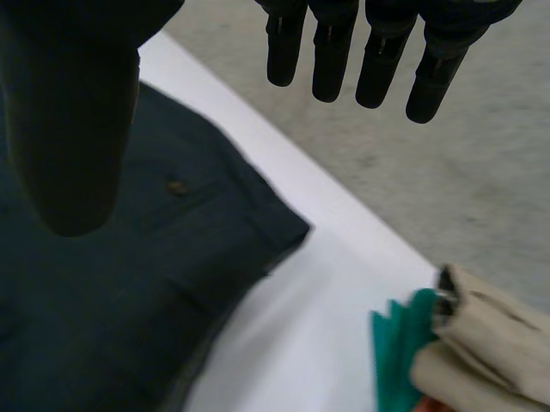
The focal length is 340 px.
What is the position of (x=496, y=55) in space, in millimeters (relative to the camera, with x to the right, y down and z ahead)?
(336, -222, 502)

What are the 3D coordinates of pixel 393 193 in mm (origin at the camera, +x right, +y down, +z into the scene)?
(227, -18, 633)

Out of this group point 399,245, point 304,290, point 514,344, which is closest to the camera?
point 514,344

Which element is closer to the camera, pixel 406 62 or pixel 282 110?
pixel 406 62

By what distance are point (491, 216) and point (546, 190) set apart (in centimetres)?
8.4

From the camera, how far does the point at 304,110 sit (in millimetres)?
680

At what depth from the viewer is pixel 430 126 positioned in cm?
57.1

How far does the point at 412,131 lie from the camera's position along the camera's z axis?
1.928 ft

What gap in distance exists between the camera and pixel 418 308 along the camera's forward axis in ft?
1.332

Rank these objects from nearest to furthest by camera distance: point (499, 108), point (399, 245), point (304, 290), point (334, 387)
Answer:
point (334, 387)
point (304, 290)
point (499, 108)
point (399, 245)

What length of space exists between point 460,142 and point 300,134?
0.293m

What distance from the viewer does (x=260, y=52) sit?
696 millimetres

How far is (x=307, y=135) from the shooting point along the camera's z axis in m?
0.690

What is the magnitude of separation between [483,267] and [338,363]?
395 millimetres

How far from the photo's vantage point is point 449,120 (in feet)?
1.822

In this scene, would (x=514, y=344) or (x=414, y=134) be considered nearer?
(x=514, y=344)

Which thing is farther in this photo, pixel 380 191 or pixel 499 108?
pixel 380 191

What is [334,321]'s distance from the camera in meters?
0.378

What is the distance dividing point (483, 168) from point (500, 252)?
0.483 feet

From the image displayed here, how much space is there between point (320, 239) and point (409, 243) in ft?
0.782

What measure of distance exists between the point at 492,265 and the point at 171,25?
2.757 feet

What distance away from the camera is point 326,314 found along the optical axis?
1.248 ft

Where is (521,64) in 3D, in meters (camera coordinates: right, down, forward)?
(0.364, -0.203, 0.490)
